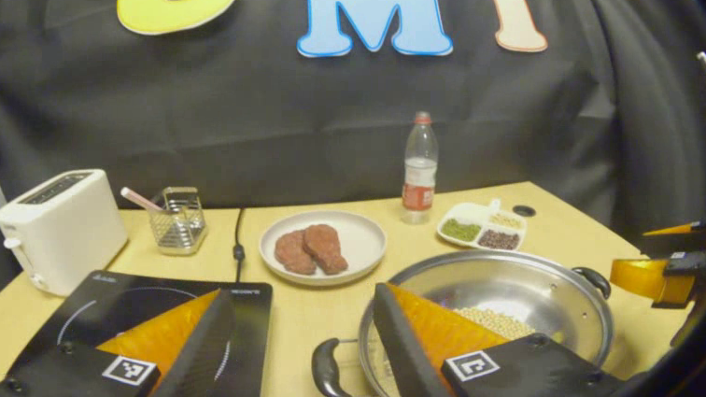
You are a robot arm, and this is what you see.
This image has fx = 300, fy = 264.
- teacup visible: no
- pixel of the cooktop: [137, 303]
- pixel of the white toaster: [63, 228]
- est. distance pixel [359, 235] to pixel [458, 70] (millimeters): 467
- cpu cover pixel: can't see any cpu cover
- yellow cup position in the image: not in view
